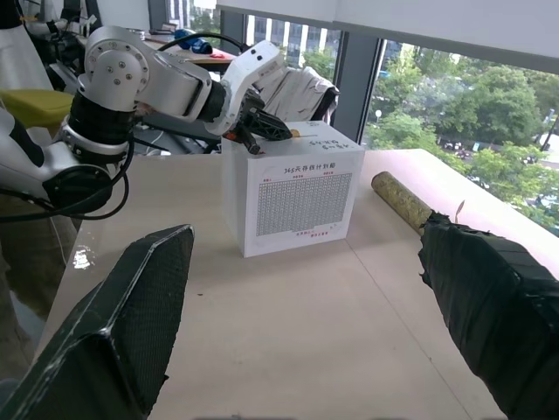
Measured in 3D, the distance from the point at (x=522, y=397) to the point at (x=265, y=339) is 0.32 m.
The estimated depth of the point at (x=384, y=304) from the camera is 0.42 m.
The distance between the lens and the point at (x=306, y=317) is 0.39 m.
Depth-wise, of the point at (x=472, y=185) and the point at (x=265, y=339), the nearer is the point at (x=265, y=339).
